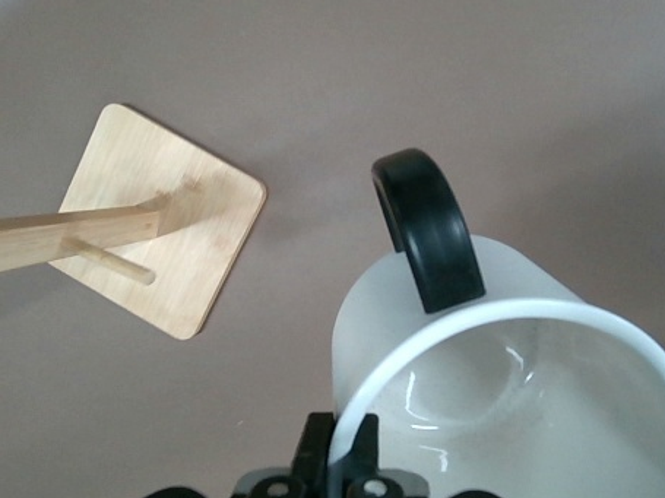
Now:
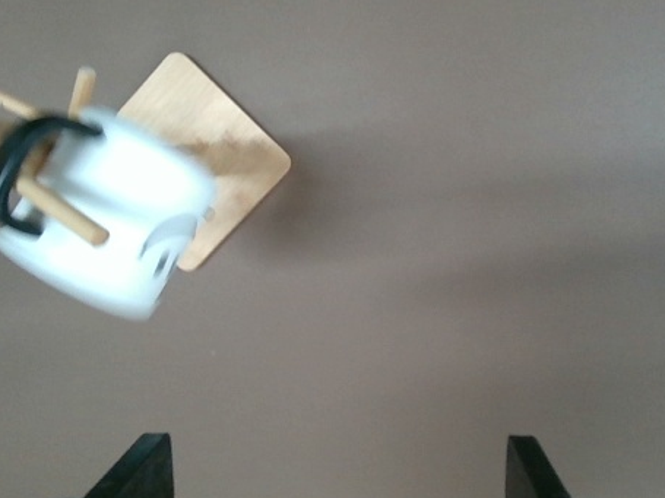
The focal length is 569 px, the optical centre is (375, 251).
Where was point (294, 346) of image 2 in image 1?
[327, 394]
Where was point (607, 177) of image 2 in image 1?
[644, 98]
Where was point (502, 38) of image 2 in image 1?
out of view
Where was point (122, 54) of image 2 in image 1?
[57, 123]
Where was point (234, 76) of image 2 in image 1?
[178, 110]
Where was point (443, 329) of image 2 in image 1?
hidden
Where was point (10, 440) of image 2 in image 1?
out of view
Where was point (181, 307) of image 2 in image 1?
[194, 379]
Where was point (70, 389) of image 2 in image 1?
[106, 494]
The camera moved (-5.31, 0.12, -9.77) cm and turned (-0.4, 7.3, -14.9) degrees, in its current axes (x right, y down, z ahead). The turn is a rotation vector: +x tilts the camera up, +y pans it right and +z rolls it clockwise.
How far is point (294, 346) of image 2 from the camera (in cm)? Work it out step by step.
Match in image 1: (327, 394)
Lens distortion: small
Without the rotation = (327, 394) rotated by (0.4, -7.3, 14.9) degrees = (218, 366)
Disparity in x = 218 - 294 = -76 px
Pixels from centre = 218 - 375 = -157 px
Depth = (focal length * move right - pixels from centre * move ahead) / disparity = (569 * (-5.31) - (-157) * (-9.77)) / (-76) = (-3021.39 - 1533.89) / (-76) = -4555.28 / (-76) = 59.9 cm
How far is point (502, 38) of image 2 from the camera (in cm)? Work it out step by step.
Match in image 1: out of view, so can't triangulate
Estimated depth ~ 55.4 cm
